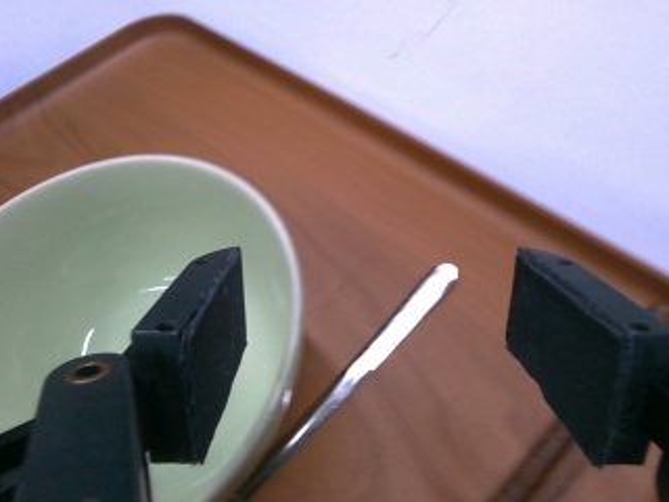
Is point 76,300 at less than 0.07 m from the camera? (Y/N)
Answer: N
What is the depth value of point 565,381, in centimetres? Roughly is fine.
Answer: 8 cm
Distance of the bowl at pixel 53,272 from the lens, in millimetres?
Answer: 162 mm
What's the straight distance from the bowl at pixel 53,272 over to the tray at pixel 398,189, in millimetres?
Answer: 146 mm
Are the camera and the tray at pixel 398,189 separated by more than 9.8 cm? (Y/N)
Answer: Y
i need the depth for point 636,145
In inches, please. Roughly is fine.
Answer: 9 in
